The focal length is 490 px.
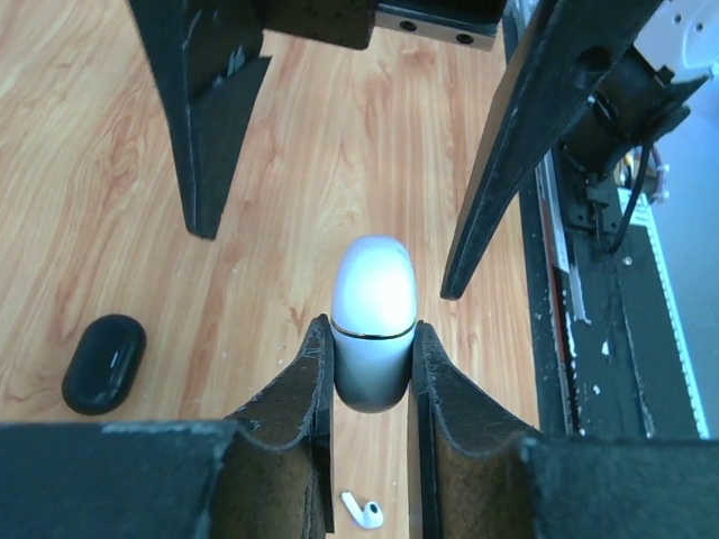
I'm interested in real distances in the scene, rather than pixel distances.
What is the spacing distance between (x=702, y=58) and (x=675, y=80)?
23 millimetres

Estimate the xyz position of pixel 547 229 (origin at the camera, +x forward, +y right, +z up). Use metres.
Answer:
(0.489, 0.193, 0.041)

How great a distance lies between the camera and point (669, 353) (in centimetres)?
44.0

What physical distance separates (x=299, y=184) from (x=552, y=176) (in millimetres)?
275

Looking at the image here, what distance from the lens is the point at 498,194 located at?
0.431 ft

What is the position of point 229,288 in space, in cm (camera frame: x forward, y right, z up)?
(38.1, -10.0, -1.5)

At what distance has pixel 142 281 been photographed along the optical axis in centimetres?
36.8

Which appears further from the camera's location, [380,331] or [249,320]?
[249,320]

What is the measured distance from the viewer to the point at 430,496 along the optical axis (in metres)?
0.075

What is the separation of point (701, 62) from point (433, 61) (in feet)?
0.916

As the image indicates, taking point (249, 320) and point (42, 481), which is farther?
point (249, 320)

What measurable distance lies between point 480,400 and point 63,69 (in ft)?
1.639

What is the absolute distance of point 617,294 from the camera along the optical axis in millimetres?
461

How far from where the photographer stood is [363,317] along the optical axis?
119 millimetres

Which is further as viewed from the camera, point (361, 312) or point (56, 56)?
point (56, 56)

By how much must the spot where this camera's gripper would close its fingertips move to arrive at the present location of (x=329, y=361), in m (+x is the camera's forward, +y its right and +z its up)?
(-0.037, -0.013, -0.002)

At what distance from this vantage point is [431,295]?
1.368ft

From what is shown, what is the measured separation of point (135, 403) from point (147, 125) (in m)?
0.244

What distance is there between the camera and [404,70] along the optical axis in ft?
1.801

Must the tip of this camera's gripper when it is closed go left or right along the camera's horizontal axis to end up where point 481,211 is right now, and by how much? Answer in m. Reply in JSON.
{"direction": "right", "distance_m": 0.028}

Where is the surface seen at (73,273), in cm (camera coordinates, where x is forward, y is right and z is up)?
(36.0, -20.7, -0.3)

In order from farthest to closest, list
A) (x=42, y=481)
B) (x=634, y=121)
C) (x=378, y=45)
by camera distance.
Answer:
(x=378, y=45)
(x=634, y=121)
(x=42, y=481)

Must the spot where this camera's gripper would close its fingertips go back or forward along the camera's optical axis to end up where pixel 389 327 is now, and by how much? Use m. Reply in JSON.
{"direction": "back", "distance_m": 0.030}

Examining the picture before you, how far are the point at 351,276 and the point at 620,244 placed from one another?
17.46 inches

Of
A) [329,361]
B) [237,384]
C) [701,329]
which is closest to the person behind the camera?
[329,361]

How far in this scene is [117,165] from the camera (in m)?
0.410

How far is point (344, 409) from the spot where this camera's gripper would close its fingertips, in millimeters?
224
